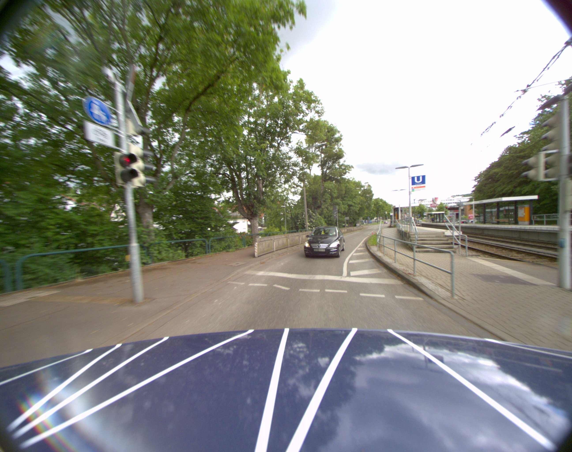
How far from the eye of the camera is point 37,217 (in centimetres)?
548

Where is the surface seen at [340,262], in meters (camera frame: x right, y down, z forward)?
(2.38, 1.54, 9.02)

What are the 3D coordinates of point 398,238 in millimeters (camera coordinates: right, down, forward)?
(8705, 759, 15657)

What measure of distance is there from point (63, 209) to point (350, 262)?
35.0ft

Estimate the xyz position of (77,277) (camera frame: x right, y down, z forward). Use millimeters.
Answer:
(-7335, 1728, 7035)

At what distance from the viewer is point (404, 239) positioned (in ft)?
42.9

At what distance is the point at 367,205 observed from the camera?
5570 centimetres

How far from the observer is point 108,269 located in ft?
24.7

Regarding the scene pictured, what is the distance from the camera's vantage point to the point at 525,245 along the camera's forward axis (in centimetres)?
1273

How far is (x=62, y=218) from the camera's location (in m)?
6.39

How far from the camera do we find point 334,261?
914 cm

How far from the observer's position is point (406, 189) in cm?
2030

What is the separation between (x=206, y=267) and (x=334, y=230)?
750 cm

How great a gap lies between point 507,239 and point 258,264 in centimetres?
2204

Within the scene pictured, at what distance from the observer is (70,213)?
26.7ft

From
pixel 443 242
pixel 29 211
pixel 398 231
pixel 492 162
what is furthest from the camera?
pixel 492 162

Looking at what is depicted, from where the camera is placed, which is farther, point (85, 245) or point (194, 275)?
point (85, 245)

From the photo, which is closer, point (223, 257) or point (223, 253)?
point (223, 257)

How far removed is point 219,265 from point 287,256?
160 inches

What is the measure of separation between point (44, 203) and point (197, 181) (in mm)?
5662

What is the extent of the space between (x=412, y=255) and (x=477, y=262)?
2453mm

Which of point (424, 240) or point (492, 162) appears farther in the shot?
point (492, 162)

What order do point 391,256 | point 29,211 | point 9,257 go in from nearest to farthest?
point 29,211 → point 9,257 → point 391,256
